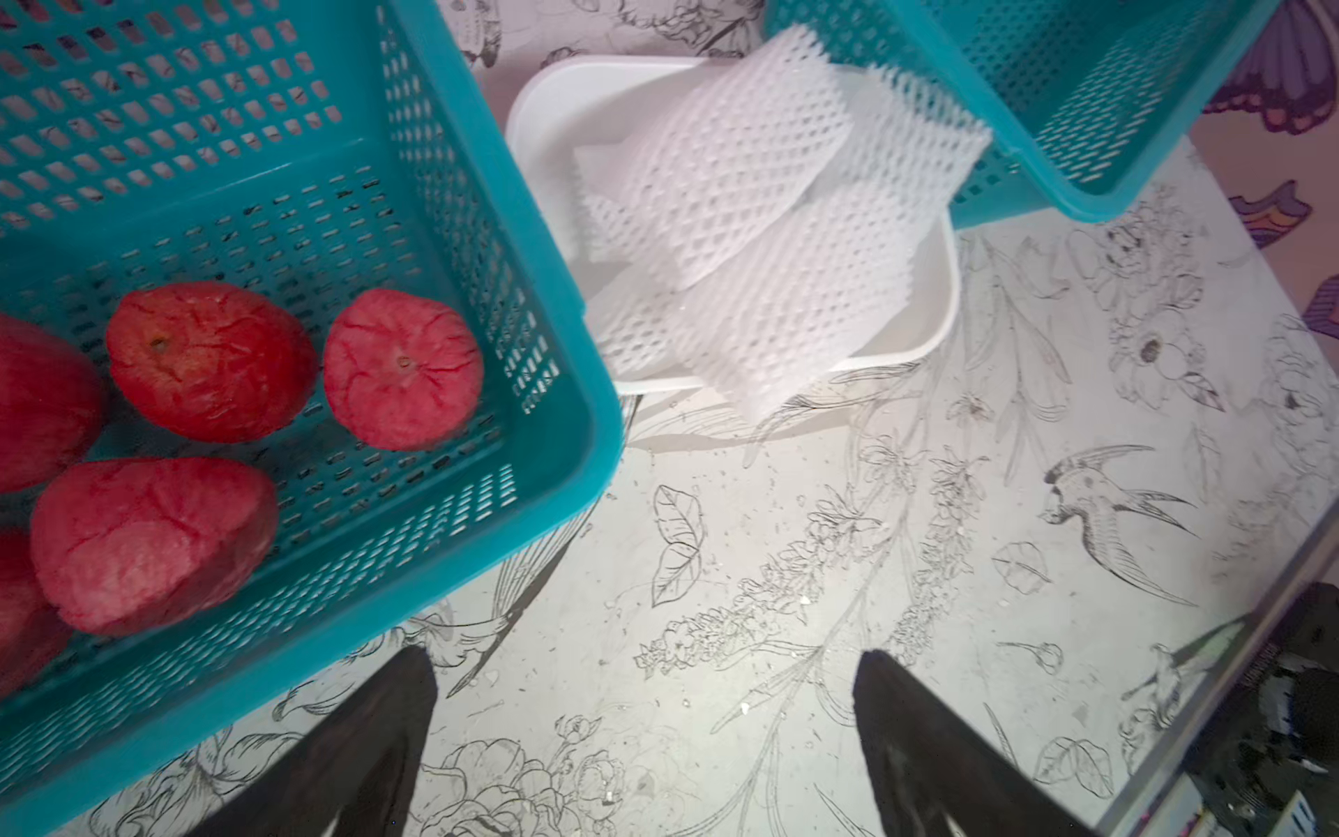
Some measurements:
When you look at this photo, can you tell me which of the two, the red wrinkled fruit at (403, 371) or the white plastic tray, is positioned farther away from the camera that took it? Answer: the white plastic tray
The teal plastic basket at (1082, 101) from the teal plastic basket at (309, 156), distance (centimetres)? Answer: 52.4 cm
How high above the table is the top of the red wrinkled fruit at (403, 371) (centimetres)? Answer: 7.1 cm
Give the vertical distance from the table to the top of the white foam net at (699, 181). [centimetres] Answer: 9.7 cm
